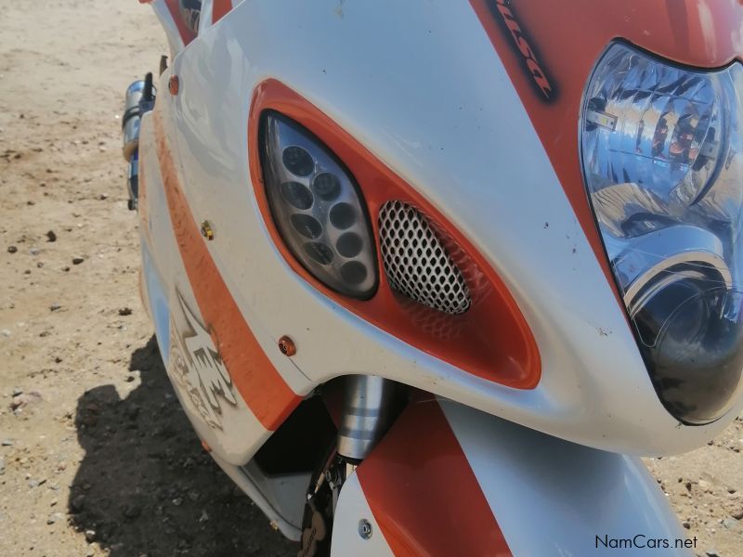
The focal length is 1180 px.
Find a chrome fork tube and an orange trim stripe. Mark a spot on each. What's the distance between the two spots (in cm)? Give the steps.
Chrome fork tube: at (365, 414), depth ≈ 111.7 cm
Orange trim stripe: at (222, 305), depth ≈ 117.0 cm
Difference across the image ≈ 17.5 cm
Depth difference = 117.0 − 111.7 = 5.3 cm
Total distance = √(difference across the image² + depth difference²) = √(17.5² + 5.3²) = 18.3 cm
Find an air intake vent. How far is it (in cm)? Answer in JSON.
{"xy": [420, 260], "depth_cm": 99.4}
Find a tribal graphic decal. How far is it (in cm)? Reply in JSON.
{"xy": [200, 369], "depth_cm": 126.2}
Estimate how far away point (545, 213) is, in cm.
94.3
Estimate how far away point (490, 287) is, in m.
0.97
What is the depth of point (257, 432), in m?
1.19
